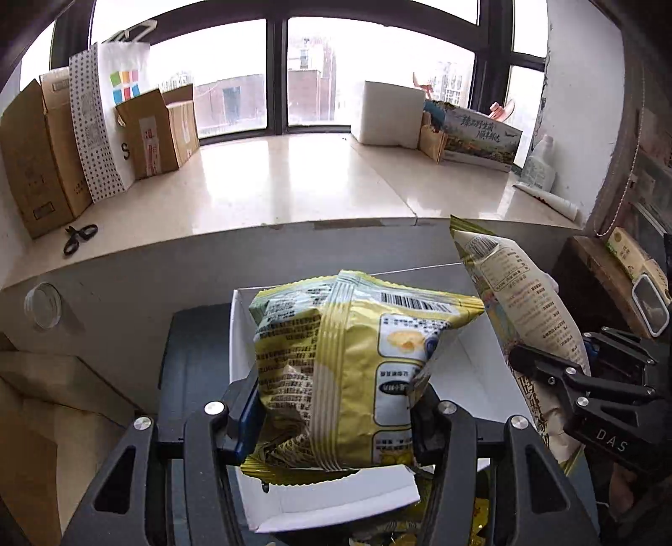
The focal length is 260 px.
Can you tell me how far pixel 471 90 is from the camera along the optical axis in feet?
2.055

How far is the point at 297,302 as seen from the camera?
0.295ft

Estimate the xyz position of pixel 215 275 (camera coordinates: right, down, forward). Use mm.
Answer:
(-159, -21, 330)

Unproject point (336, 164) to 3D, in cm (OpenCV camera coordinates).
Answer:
(1.1, -24.7, 46.2)

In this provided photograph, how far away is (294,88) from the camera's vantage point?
23.49 inches

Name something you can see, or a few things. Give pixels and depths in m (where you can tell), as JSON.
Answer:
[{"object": "cream bag", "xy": [524, 302], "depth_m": 0.126}, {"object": "white open box", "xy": [328, 507]}, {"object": "window sill", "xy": [293, 181]}, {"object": "yellow chip bag", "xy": [358, 368], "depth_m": 0.071}]

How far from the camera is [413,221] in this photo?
33.2 cm

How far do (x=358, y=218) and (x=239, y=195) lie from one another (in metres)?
0.188

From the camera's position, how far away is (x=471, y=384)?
290mm

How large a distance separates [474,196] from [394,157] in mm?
214

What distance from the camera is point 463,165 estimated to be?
21.81 inches

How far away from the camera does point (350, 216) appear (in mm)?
318

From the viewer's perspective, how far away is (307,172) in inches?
16.76

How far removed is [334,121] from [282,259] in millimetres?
633

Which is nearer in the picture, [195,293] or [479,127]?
[195,293]

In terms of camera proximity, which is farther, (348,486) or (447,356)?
(447,356)

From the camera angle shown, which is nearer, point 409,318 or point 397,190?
point 409,318

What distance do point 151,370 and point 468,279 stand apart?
2.114 feet
